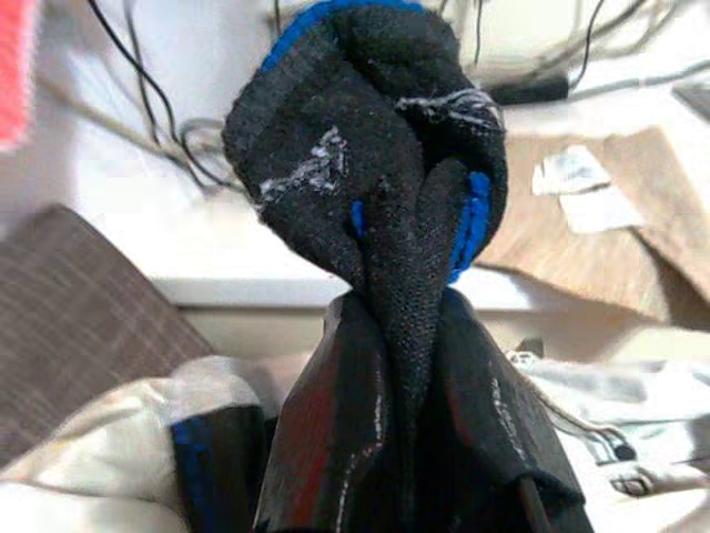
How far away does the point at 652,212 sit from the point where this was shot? Roughly 395 mm.
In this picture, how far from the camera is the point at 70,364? Close to 361 mm.
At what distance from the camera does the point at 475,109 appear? Its depth is about 90 mm.
